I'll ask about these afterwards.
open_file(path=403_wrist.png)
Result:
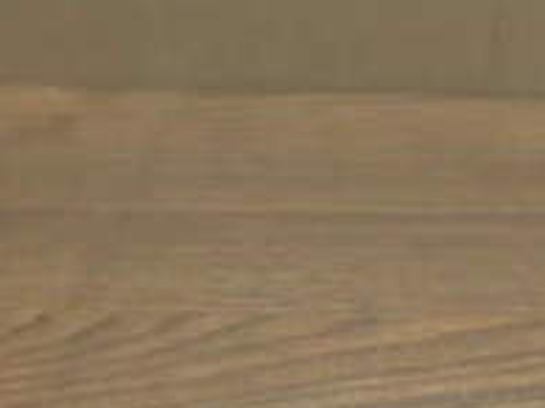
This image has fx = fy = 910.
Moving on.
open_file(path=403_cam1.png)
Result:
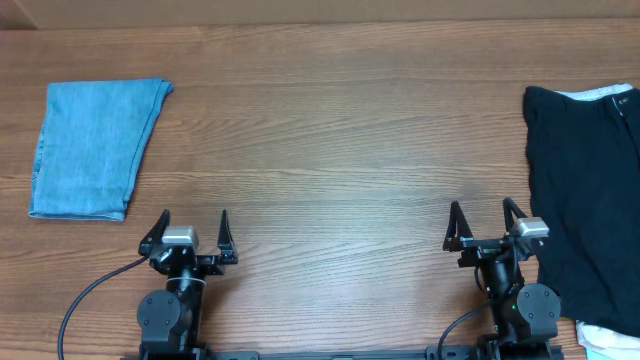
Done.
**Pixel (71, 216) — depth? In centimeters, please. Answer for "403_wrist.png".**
approximately 46.8 centimetres

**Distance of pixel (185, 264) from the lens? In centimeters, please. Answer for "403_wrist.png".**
approximately 43.9 centimetres

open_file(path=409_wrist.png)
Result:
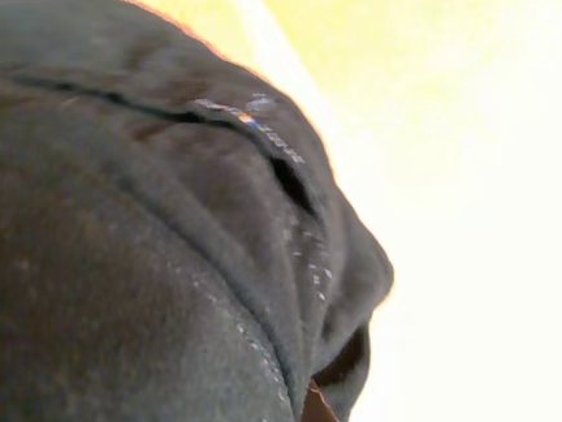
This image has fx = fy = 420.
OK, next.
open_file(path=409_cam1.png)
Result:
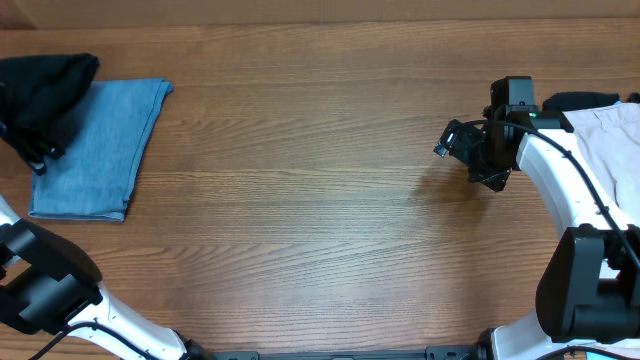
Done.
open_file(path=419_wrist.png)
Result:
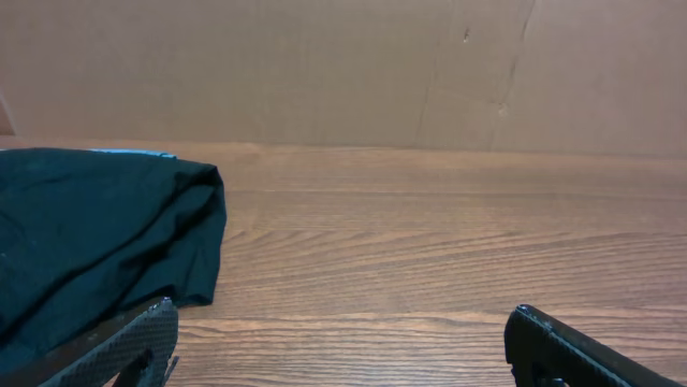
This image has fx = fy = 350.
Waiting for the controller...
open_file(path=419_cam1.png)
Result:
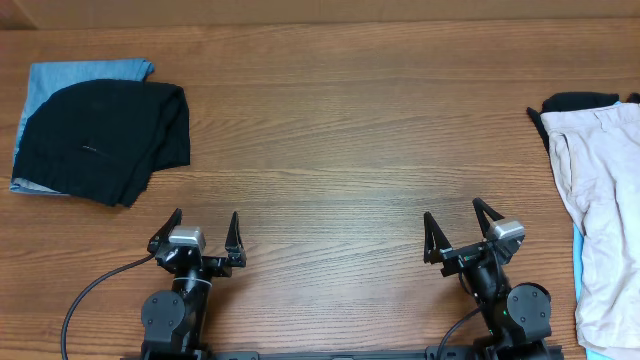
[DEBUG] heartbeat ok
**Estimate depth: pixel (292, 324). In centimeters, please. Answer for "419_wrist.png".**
approximately 29.1 centimetres

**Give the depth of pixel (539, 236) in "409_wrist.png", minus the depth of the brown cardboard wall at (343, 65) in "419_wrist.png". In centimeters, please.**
-15.5 centimetres

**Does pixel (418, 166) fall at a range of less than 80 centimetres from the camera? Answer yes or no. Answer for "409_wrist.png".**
yes

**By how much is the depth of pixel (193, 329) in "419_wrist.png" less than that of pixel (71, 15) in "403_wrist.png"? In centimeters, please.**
31.2 centimetres

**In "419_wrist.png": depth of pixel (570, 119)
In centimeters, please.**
approximately 65.2 centimetres

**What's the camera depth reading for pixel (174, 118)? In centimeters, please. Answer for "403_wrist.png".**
approximately 58.0 centimetres

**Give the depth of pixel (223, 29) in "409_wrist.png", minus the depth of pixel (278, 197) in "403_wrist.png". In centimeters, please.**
-11.2 centimetres

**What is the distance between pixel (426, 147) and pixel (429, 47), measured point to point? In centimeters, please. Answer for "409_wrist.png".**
approximately 9.7 centimetres

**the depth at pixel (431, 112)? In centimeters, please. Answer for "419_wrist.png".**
approximately 61.6 centimetres

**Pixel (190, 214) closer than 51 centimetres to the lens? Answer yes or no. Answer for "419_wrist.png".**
yes

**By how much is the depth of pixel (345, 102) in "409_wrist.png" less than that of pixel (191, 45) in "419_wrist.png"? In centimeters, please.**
8.4 centimetres

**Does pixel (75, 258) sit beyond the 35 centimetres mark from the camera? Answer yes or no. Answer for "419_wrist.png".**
no

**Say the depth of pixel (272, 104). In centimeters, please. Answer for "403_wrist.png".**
approximately 61.1 centimetres

